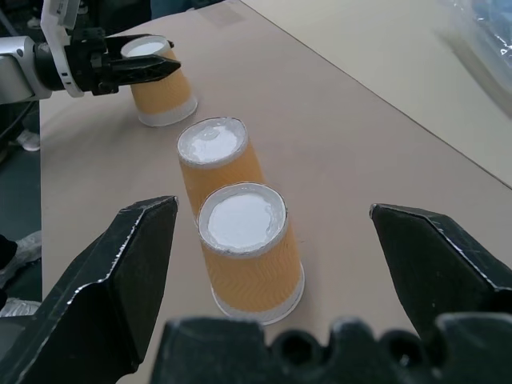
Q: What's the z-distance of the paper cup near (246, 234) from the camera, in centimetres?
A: 17.3cm.
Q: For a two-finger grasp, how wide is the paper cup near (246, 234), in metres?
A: 0.055m.
